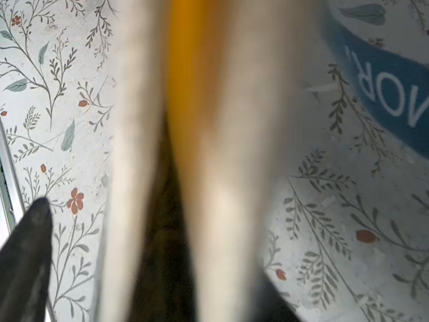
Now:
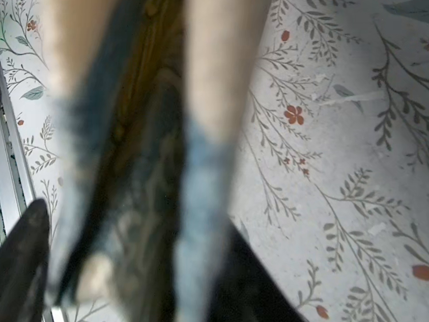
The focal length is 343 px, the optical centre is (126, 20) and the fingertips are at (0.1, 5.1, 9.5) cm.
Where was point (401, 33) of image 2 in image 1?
[353, 34]
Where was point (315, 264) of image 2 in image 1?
[276, 234]
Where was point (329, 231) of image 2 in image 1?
[288, 204]
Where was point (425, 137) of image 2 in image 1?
[369, 122]
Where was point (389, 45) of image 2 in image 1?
[343, 43]
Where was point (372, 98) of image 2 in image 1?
[328, 89]
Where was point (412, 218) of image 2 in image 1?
[357, 191]
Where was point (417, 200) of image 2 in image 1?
[362, 176]
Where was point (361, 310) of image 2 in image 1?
[313, 271]
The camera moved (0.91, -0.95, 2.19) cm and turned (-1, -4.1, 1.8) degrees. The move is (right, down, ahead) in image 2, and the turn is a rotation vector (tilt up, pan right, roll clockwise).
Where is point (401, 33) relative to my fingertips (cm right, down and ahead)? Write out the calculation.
Match in image 1: (353, 34)
Lens distortion: small, but non-square pixels can throw off triangulation
Depth by eye ≈ 25.1 cm
Right of the camera = (x - centre x) × depth / focal length = (401 - 126) × 25.1 / 343 = 20.1 cm
Down from the camera = (y - centre y) × depth / focal length = (33 - 20) × 25.1 / 343 = 1.0 cm
Offset = (right, down, depth) - fingertips = (20.1, 1.0, 25.1) - (0.1, 5.1, 9.5) = (20.0, -4.1, 15.6) cm
Between the fingers? no
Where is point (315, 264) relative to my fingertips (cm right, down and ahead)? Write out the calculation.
Match in image 1: (276, 234)
Lens distortion: small
With the camera's turn undone = (276, 234) rotated by (1, 4.1, -1.8) degrees = (311, 228)
Parallax in y = 228 - 264 = -36 px
Pixels from centre = 228 - 20 = 208 px
Depth = (focal length × move down - pixels from centre × move ahead) / parallax = (343 × (-0.95) - 208 × 2.19) / (-36) = (-325.85 - 455.52) / (-36) = -781.37 / (-36) = 21.7 cm
Right of the camera ≈ 12.1 cm
Down from the camera ≈ 14.5 cm
Offset = (right, down, depth) - fingertips = (12.1, 14.5, 21.7) - (0.1, 5.1, 9.5) = (12.0, 9.4, 12.2) cm
Between the fingers? no
